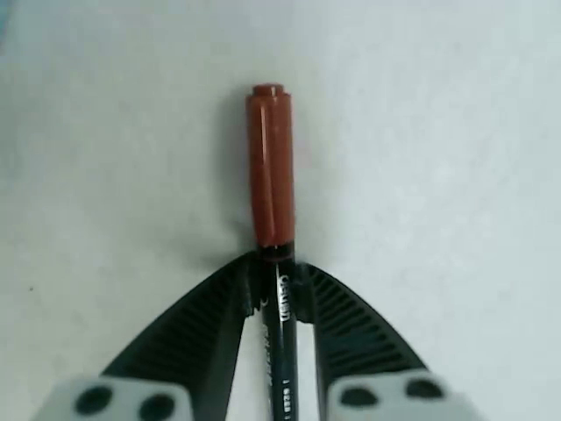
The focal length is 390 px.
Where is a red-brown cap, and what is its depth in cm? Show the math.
Location: (270, 171)
Opposite edges: (268, 84), (274, 246)
Apparent size = sqrt((274 - 268)**2 + (246 - 84)**2) = 162 px
Physical size ~ 5.0 cm
Distance = focal length * physical size / apparent size = 390 * 5.0 / 162 = 12.0 cm
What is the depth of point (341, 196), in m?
0.137
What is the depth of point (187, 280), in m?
0.141
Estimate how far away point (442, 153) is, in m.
0.135
